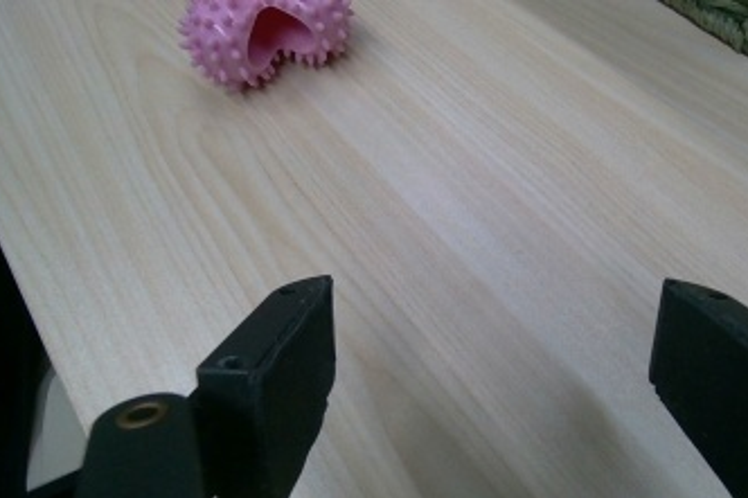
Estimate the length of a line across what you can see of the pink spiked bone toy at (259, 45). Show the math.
Physical size ≈ 5.3 cm
Edge pixels: (181, 45), (343, 45)
Apparent size = 343 - 181 = 162 px
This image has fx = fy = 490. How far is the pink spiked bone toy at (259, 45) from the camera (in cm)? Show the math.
Distance from the camera = focal length × physical size / apparent size = 490 × 5.3 / 162 = 16.0 cm
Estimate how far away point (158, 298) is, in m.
0.144
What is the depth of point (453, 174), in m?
0.159
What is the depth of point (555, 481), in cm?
11.8
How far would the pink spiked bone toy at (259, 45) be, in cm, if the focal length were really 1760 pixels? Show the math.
Distance from the camera = focal length × physical size / apparent size = 1760 × 5.3 / 162 = 57.6 cm
